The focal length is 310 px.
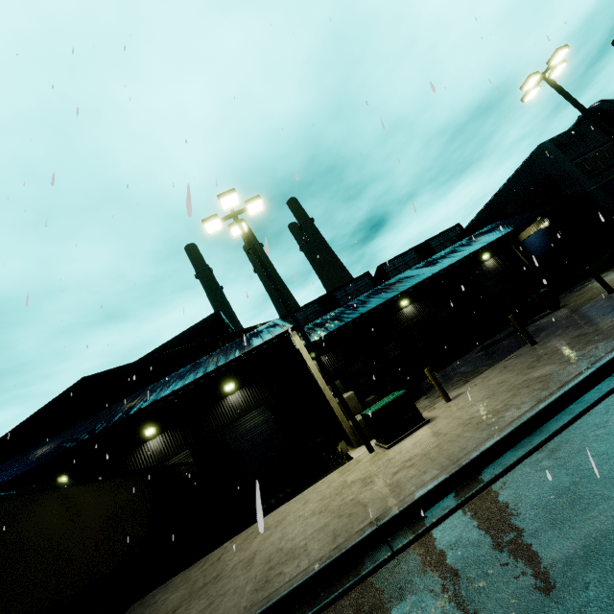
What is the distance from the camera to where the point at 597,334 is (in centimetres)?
766

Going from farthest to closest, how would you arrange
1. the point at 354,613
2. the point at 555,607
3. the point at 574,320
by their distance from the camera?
the point at 574,320
the point at 354,613
the point at 555,607

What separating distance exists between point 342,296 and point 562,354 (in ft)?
76.5

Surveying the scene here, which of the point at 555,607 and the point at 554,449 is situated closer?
the point at 555,607

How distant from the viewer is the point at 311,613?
13.4 ft

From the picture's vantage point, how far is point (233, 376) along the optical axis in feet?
62.3

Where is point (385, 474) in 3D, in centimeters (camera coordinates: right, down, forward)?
(175, 374, 686)

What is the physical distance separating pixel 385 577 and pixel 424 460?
2655 mm

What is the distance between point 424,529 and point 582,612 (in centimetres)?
230

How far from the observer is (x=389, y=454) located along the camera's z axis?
809 centimetres

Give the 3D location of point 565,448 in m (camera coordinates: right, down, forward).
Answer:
(3.75, 2.05, 4.45)

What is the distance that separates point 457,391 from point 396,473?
5.16 m

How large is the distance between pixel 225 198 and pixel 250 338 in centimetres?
831

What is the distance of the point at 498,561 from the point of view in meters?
3.25

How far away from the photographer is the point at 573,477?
380 cm

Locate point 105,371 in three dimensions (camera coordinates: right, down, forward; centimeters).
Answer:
(-1243, 398, 1889)

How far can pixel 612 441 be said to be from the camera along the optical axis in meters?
4.01

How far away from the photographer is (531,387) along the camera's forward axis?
677 centimetres

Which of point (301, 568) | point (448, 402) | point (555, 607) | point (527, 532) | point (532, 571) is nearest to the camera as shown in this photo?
point (555, 607)

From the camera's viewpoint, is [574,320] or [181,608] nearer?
[181,608]

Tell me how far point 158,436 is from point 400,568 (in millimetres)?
17361

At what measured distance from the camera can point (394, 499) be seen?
5.39 meters
